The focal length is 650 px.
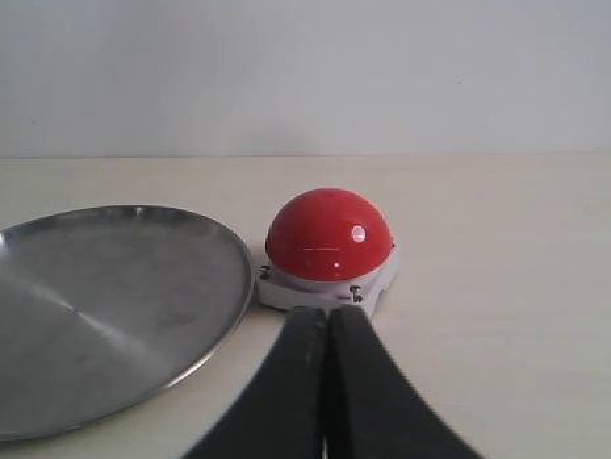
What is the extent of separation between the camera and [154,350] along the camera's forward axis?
451 millimetres

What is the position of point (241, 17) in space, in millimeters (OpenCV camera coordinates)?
(-66, -215, 647)

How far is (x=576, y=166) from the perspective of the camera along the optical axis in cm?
67.2

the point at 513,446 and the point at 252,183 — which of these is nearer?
the point at 513,446

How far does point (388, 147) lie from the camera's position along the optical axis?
714 mm

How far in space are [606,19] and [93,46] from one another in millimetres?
521

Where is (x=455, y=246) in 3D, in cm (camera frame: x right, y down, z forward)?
(12.6, 1.4, 54.6)

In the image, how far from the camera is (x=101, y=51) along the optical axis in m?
0.683

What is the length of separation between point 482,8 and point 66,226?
17.45 inches

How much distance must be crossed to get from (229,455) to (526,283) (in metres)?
0.456

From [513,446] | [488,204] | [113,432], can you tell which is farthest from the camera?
[488,204]

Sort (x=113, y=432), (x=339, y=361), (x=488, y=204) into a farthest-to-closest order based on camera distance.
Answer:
(x=488, y=204)
(x=113, y=432)
(x=339, y=361)

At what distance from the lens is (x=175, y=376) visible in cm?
40.4

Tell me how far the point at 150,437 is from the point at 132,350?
0.270 feet

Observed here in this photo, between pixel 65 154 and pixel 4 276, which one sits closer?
pixel 4 276

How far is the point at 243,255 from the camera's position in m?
0.520

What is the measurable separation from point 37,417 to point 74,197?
31.3cm

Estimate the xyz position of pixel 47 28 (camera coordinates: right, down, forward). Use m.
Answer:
(-0.269, -0.210, 0.674)

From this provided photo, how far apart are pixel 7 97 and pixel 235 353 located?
18.13 inches

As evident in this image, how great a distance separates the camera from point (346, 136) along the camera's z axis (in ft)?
2.333

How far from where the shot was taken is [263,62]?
672 mm

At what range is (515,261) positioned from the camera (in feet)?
1.711

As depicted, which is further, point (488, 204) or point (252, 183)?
point (252, 183)
